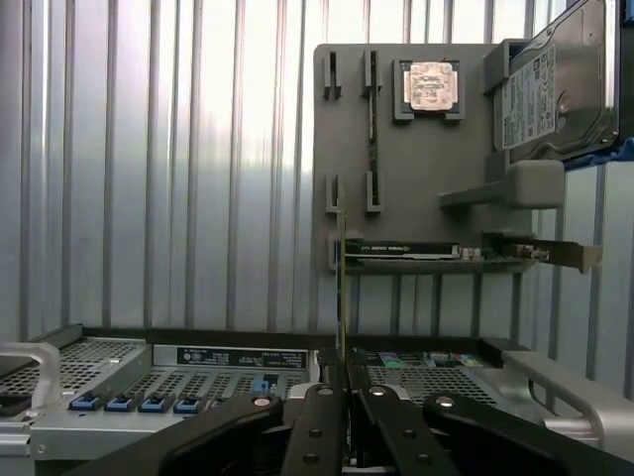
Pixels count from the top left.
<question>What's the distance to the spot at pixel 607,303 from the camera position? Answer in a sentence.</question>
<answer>Its depth is about 38.4 cm.</answer>
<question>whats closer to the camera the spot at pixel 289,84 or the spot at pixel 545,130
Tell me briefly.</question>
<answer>The spot at pixel 545,130, by the look of it.</answer>
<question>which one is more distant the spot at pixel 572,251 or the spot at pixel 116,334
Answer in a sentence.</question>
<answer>It's the spot at pixel 116,334.</answer>
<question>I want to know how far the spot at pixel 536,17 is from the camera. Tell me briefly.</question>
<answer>Depth: 37.5 cm.</answer>
